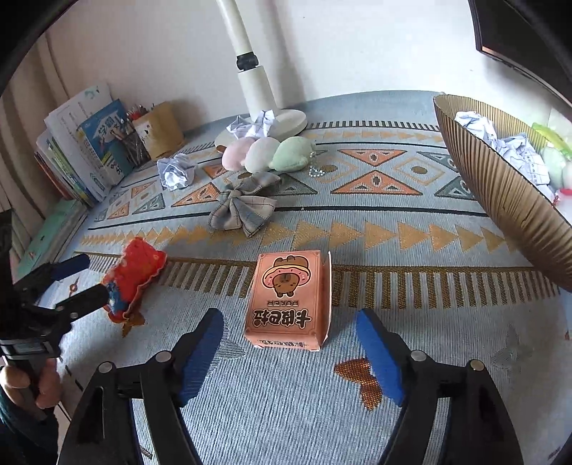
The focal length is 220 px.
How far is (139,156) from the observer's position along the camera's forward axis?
0.43 metres

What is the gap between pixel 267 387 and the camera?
10.7 centimetres

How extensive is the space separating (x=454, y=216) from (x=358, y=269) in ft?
0.34

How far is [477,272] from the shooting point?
113mm

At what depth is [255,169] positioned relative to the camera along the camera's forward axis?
231mm

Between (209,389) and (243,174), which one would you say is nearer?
(209,389)

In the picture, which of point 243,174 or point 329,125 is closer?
point 243,174

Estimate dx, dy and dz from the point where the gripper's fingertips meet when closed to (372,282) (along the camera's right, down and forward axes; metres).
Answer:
(0.053, -0.018, 0.004)

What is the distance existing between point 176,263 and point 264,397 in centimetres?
14.2

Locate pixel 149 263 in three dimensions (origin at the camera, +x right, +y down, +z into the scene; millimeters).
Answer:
(-126, 9, 172)

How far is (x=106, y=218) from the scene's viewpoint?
0.31 meters

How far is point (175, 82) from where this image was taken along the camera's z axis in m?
0.33

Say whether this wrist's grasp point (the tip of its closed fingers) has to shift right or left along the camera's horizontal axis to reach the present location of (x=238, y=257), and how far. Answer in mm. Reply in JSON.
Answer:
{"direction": "left", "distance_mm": 40}

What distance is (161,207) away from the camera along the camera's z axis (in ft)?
0.85

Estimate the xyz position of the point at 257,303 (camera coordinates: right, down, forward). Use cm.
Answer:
(-1.7, 2.8, 11.8)

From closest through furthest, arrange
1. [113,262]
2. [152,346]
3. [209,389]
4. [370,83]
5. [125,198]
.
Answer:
[209,389] < [152,346] < [113,262] < [370,83] < [125,198]

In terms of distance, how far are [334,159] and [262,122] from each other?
0.380 ft

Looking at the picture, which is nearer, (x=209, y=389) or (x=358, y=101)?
(x=209, y=389)

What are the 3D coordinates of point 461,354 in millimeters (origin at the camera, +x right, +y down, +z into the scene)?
(101, 59, 88)

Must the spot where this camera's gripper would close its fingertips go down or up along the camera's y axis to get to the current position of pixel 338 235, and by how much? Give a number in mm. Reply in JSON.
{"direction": "up", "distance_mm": 50}

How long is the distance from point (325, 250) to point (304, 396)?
0.325 feet

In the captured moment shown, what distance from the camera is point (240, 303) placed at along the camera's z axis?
14.5cm

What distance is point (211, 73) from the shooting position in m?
0.32

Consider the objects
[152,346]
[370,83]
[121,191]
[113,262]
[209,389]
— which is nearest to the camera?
[209,389]

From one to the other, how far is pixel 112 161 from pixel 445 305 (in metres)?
0.67

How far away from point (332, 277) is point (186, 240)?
0.15m

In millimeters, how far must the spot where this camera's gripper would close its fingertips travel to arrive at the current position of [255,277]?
30
